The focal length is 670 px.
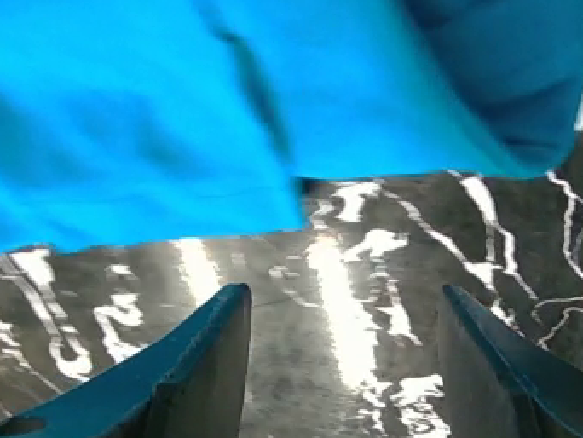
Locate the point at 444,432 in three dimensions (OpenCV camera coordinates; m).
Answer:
(0.066, 0.091, 0.282)

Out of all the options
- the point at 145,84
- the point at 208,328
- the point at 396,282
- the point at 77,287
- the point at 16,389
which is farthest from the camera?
the point at 16,389

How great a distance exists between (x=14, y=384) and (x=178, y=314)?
0.502 feet

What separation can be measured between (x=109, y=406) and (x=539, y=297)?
16.5 cm

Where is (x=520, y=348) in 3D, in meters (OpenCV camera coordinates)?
(0.036, 0.020, 0.102)

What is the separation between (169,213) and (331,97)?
0.234 feet

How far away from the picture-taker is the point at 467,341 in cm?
11.0

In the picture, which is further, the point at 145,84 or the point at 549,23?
the point at 145,84

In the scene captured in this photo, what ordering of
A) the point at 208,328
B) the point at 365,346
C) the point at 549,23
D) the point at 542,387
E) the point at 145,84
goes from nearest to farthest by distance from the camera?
the point at 542,387, the point at 208,328, the point at 549,23, the point at 145,84, the point at 365,346

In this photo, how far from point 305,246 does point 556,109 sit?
0.104 meters

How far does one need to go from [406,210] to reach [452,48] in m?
0.065

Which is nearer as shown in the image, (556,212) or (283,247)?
(556,212)

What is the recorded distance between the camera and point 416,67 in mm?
148

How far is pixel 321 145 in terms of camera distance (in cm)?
17.8

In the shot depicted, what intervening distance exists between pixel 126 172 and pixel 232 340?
0.088 meters

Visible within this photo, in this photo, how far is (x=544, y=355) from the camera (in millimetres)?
98

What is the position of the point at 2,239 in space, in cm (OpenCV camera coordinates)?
(-10.1, 0.7, 24.4)

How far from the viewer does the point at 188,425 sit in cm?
9.4

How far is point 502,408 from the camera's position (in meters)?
0.086

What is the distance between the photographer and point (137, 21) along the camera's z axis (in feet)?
0.553

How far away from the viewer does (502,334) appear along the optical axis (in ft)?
0.357

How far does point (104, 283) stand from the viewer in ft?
0.944

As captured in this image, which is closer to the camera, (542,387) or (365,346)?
(542,387)
